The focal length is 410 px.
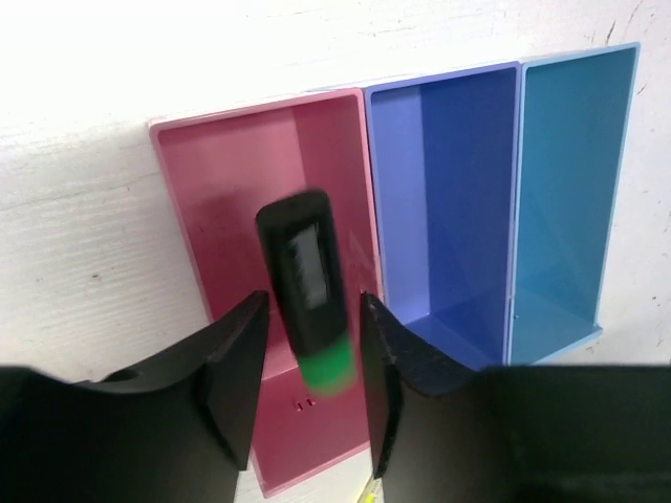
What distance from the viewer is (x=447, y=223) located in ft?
0.804

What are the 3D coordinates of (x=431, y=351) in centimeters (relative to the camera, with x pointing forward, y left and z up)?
(9.1, -2.3, -2.1)

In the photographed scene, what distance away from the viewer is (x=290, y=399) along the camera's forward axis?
0.237 m

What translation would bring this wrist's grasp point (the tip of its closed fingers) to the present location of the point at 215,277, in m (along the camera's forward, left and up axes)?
(0.067, 0.054, 0.005)

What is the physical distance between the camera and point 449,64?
0.236m

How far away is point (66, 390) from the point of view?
41 millimetres

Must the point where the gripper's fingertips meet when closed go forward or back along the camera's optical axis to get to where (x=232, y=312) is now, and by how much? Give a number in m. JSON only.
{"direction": "back", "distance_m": 0.029}

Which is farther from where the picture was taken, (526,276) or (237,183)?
(526,276)

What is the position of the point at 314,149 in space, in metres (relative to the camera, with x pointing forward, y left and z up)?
(0.199, 0.007, 0.051)

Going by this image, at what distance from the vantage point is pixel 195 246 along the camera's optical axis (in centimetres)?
20.7

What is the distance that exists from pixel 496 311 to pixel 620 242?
0.218 m

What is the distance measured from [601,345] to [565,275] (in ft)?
0.642

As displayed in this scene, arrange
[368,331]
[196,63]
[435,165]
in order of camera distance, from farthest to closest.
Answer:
[435,165] > [196,63] > [368,331]

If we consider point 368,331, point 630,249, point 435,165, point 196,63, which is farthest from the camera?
point 630,249

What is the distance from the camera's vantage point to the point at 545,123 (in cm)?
24.8

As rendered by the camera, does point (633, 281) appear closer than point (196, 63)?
No

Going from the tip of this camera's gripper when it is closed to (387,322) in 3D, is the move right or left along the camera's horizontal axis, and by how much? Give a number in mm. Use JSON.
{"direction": "right", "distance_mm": 21}

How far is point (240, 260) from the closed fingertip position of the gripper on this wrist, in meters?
0.083

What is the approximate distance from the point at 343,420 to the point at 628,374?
0.658 ft

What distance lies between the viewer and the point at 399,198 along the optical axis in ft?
0.817

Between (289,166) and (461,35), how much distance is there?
12.6cm

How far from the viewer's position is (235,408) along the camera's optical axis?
98 millimetres

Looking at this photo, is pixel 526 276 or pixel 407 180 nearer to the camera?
pixel 407 180

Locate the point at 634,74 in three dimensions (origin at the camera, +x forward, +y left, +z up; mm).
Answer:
(196, -148, 87)

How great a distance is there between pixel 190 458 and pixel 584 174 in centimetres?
25.1

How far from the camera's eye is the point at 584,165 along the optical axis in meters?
0.233

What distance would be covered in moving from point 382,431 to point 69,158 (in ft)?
0.576
